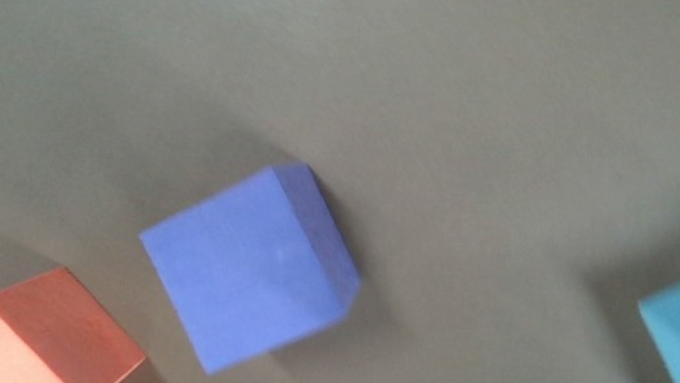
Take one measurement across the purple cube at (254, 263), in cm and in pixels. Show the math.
Actual size: about 6.2 cm
Edges: (220, 192), (292, 341)
Size in the image = sqrt((292 - 220)^2 + (341 - 192)^2) = 165 px
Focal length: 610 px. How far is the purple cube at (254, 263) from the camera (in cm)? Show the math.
Depth = focal length * actual size / size in the image = 610 * 6.2 / 165 = 22.9 cm
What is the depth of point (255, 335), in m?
0.229
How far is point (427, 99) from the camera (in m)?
0.261
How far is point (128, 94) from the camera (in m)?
0.283
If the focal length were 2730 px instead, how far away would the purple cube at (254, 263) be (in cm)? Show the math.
Depth = focal length * actual size / size in the image = 2730 * 6.2 / 165 = 102.6 cm
